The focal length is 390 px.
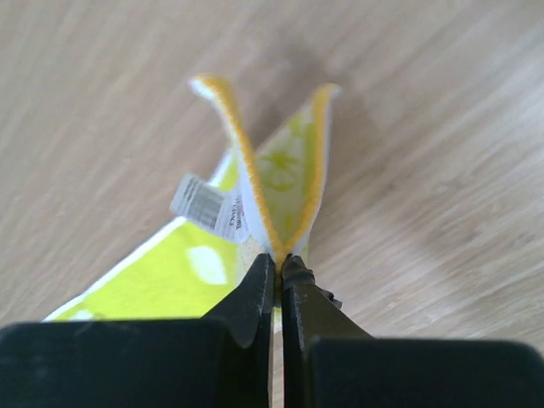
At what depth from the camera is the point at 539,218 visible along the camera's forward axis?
8.24 inches

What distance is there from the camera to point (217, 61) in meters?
0.270

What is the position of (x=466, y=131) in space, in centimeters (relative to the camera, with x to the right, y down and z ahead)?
(11.0, -4.1, 21.6)

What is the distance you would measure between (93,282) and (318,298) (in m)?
0.337

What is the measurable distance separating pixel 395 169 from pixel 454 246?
0.193ft

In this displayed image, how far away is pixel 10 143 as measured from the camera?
37.9 cm

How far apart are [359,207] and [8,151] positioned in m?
0.342

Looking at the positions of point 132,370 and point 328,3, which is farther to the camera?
point 328,3

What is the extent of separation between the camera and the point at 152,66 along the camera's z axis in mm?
293

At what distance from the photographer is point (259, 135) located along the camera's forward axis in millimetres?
269

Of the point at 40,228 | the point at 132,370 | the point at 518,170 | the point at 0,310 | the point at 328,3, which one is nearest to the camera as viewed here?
the point at 132,370

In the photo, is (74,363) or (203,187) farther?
(203,187)

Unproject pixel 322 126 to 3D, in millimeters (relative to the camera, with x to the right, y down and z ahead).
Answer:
(31, -48, 240)

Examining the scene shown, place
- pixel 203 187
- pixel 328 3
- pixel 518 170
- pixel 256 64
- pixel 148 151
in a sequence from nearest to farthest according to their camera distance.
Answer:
1. pixel 518 170
2. pixel 328 3
3. pixel 256 64
4. pixel 203 187
5. pixel 148 151

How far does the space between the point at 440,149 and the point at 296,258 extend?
0.440 feet

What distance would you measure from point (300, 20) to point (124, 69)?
14.6 centimetres

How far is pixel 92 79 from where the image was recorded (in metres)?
0.319

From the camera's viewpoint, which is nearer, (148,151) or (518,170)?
(518,170)

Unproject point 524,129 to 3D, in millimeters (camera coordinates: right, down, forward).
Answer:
(136, -40, 204)

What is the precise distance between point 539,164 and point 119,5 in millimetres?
300

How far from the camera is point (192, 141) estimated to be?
293 mm

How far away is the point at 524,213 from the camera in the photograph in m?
0.212

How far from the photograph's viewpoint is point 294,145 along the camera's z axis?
0.827ft
